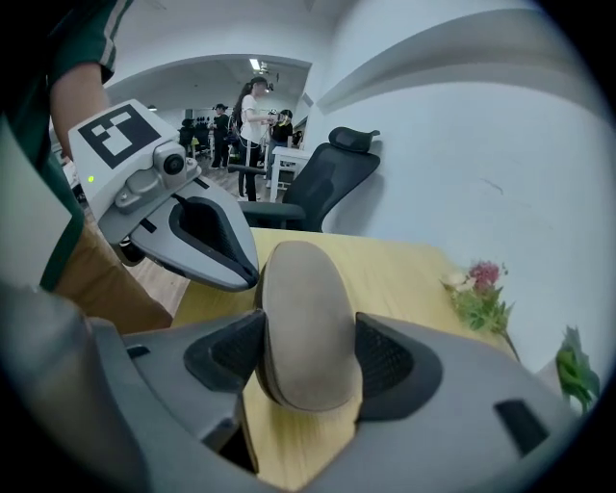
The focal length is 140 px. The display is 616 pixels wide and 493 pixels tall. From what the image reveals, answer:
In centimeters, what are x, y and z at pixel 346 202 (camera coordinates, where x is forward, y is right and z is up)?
(103.0, 26.4, 30.5)

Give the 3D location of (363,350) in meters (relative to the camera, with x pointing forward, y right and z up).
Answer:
(0.073, 0.031, -0.063)

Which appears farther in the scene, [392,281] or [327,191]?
[327,191]

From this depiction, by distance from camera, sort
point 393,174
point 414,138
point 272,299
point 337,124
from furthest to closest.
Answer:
point 337,124
point 393,174
point 414,138
point 272,299

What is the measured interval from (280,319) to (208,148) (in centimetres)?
431.3

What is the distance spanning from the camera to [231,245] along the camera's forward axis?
111 mm

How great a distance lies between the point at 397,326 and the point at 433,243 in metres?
0.514

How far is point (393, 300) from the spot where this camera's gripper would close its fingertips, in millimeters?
158

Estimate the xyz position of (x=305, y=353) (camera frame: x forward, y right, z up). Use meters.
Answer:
(0.071, -0.003, -0.062)

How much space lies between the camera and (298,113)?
2.962 m

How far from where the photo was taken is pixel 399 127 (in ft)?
1.687

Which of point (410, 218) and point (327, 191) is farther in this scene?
point (327, 191)

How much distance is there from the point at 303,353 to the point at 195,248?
0.103 meters

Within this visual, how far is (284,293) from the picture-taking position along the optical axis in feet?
0.322

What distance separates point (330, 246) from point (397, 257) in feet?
0.498

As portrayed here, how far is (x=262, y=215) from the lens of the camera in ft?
1.294

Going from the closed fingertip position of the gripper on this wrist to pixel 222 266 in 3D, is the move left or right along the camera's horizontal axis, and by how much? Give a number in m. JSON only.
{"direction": "left", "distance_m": 0.060}

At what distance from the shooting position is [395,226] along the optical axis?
0.593 meters

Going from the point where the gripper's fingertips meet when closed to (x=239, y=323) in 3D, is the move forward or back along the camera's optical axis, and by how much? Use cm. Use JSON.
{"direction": "back", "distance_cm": 4.0}

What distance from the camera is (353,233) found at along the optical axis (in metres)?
0.931

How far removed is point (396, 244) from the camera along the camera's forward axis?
32.8cm

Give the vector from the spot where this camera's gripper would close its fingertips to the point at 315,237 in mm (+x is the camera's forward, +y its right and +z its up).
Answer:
(174, 15, 66)

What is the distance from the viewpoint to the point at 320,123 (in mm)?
1685

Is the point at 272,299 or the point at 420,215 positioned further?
the point at 420,215

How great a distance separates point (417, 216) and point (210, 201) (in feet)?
2.042

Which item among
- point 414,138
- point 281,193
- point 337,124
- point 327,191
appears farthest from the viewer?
point 281,193

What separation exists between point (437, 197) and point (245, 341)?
608mm
